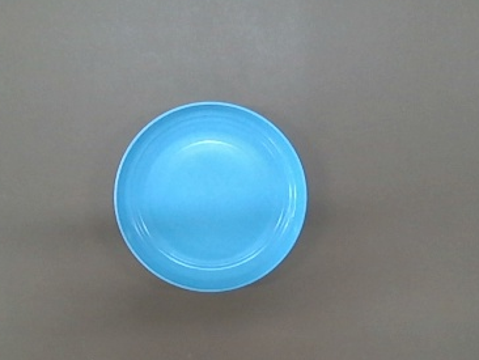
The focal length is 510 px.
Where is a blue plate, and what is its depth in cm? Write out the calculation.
Pixel: (208, 183)
Edge pixels: (143, 263), (278, 129)
Span in pixels = √((278 − 143)² + (263 − 129)²) = 190 px
Physical span ≈ 19.6 cm
Depth = focal length × physical span / span in pixels = 510 × 19.6 / 190 = 52.6 cm
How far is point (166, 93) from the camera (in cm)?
52.1
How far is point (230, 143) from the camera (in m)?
0.53
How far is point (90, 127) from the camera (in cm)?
52.6
